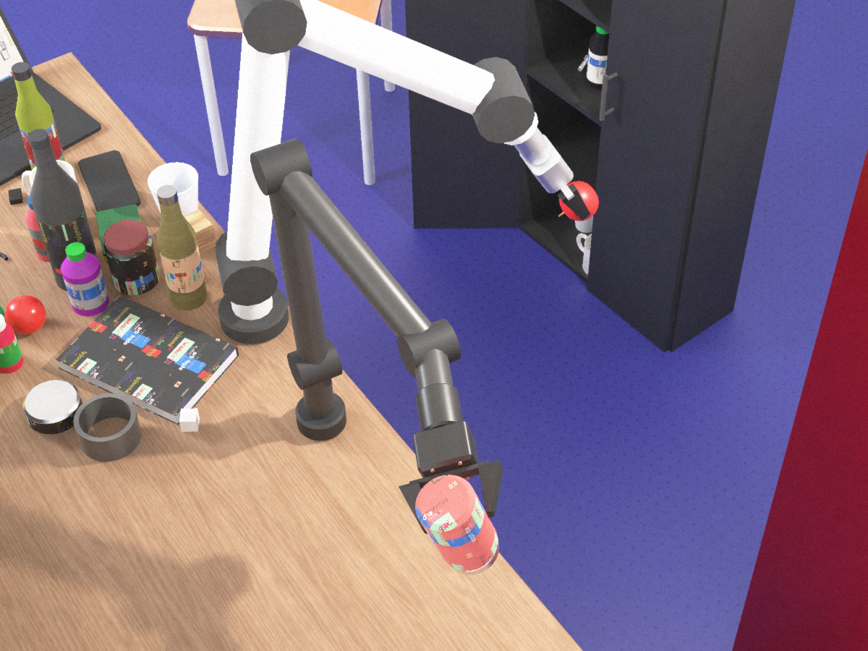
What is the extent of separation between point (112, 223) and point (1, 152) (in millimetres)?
309

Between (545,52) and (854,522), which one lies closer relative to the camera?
(854,522)

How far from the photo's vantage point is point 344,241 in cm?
176.7

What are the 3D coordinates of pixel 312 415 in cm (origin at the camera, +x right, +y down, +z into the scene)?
(-17.9, 13.3, 208.3)

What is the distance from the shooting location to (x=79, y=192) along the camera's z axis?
221.1 cm

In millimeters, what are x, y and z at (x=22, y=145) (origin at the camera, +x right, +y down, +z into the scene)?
(-743, -325, 2556)

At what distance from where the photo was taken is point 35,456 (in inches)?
82.42

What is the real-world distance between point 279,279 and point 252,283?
121.9cm

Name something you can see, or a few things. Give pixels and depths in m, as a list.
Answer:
- bottle (84,281): 2.226 m

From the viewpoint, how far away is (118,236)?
2253 millimetres

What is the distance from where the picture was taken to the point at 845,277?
1.888m

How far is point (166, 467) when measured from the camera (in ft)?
6.806

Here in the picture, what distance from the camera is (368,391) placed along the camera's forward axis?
10.241 ft

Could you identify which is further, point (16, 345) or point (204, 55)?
point (204, 55)

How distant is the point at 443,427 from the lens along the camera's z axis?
5.503ft

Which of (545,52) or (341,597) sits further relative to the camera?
(545,52)

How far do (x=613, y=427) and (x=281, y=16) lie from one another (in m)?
1.488

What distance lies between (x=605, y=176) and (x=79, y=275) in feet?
4.110
